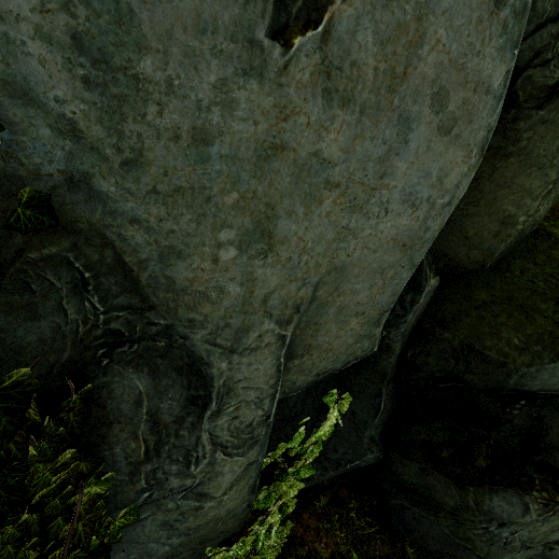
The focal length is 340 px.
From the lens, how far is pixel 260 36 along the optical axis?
4.42 ft

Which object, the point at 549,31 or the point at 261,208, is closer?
the point at 261,208

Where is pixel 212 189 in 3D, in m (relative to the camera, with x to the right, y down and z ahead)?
(-0.30, -0.41, 1.56)

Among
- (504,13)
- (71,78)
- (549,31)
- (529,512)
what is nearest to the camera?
(71,78)

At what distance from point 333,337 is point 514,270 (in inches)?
74.6

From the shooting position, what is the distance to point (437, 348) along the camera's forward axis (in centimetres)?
325

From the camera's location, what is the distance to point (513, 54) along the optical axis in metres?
1.67

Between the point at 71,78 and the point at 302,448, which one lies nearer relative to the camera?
the point at 71,78

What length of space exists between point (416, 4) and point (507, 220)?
210 cm

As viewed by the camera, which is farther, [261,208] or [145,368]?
[145,368]

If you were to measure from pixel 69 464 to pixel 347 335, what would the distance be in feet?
6.42

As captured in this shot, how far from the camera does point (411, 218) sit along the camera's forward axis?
1976 mm

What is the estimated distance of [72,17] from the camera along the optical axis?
1.14 meters

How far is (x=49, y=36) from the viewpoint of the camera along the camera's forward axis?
3.75ft

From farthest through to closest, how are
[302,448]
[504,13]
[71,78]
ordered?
[302,448] → [504,13] → [71,78]

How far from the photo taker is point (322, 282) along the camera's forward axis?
204 centimetres

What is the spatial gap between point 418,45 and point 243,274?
4.36ft

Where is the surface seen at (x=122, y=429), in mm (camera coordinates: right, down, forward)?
(-1035, 988, 2353)

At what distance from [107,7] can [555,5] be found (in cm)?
245

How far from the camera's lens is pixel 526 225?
9.47 ft

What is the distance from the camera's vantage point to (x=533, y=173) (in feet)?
8.55

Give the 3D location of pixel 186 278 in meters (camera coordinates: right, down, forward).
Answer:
(-0.47, -0.01, 1.80)

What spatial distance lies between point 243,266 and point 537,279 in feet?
8.95
